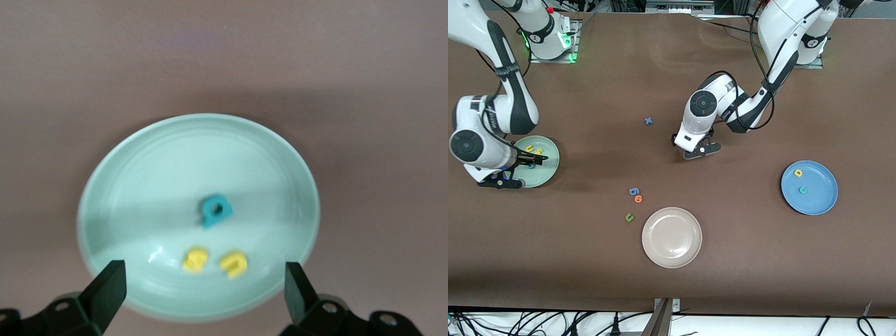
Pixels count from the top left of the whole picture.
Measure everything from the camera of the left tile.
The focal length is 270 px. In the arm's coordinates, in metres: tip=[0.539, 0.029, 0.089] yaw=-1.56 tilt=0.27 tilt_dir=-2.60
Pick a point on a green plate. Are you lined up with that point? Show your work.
Green plate: at (133, 190)
Where the gripper would land: (199, 203)
Offset right in the image: about -0.054 m
Offset up in the image: about 0.019 m
Image right, in the arm's axes = (cos(yaw), sin(yaw)) = (cos(-1.56), sin(-1.56)) = (0.011, -1.000)
Image up, in the arm's axes = (-sin(yaw), cos(yaw)) = (1.000, 0.011)
Move = offset right * image right + offset up * image up = -0.054 * (0.011, -1.000) + 0.019 * (1.000, 0.011) = (0.018, 0.054) m
Target = tip + move = (0.539, 0.029) + (0.018, 0.054) = (0.557, 0.083) m
Length of the move = sqrt(0.018^2 + 0.054^2) = 0.057 m
Lined up (within 0.02 m)? 0.057 >= 0.02, so no
